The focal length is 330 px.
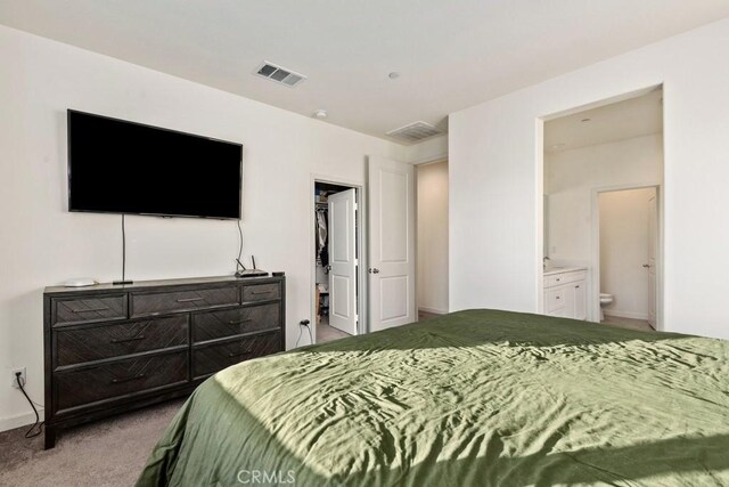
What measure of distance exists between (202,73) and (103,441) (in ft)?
9.03

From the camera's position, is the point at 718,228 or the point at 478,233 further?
the point at 478,233

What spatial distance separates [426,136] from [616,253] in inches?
151

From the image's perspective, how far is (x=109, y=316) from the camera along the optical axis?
84.4 inches

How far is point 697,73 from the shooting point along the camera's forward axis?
2.29 metres

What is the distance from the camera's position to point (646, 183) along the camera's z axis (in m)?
4.27

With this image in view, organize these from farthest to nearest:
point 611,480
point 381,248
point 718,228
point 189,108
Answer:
point 381,248 → point 189,108 → point 718,228 → point 611,480

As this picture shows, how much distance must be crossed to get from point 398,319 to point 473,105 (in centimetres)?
274

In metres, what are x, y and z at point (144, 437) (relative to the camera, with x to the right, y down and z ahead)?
(-1.37, 1.20, 2.08)

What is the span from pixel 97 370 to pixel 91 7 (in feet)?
7.31

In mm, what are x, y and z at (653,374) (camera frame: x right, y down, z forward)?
(957, 434, 1107)

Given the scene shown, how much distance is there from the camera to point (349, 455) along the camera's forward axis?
71 cm

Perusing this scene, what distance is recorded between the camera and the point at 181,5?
2006 mm

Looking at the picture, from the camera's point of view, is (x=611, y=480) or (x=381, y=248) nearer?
(x=611, y=480)

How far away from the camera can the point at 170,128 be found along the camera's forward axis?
112 inches

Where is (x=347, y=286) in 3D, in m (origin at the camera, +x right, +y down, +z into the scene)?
(-0.22, 0.58, 4.44)

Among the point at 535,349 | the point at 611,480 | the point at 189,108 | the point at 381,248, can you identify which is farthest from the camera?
the point at 381,248

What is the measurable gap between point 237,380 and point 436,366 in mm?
691

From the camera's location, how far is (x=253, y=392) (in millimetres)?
1016

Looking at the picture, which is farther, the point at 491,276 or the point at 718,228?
the point at 491,276

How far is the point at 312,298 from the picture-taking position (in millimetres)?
3754

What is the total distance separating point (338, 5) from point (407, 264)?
10.5 feet

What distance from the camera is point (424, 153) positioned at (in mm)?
4625
